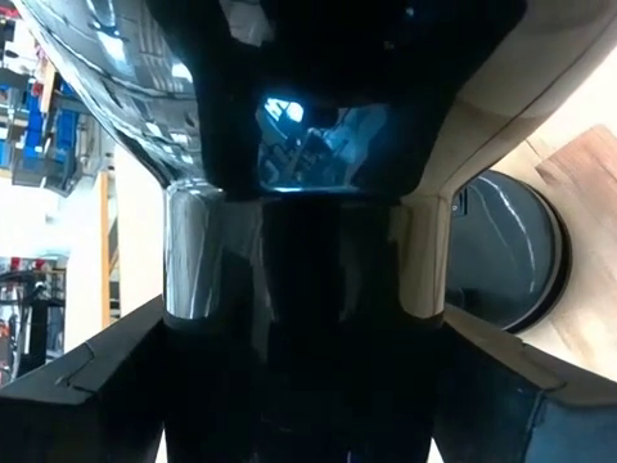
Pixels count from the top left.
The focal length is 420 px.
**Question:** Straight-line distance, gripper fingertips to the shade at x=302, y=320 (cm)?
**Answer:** It's 3.8cm.

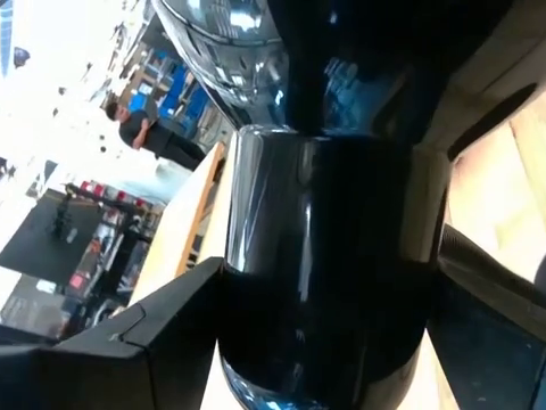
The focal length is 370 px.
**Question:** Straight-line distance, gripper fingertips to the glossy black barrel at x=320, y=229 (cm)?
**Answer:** It's 3.7cm.

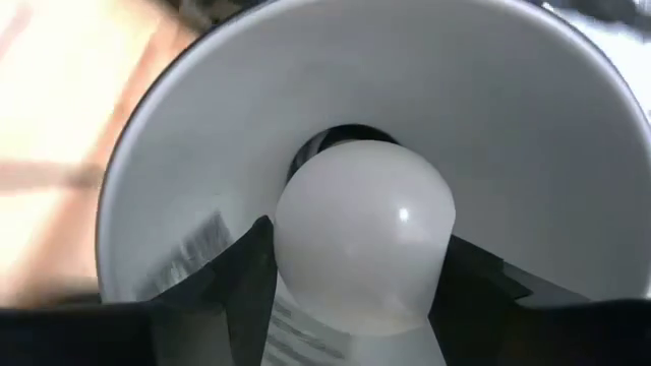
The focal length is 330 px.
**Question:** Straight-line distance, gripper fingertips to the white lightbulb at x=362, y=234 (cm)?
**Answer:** It's 2.8cm.

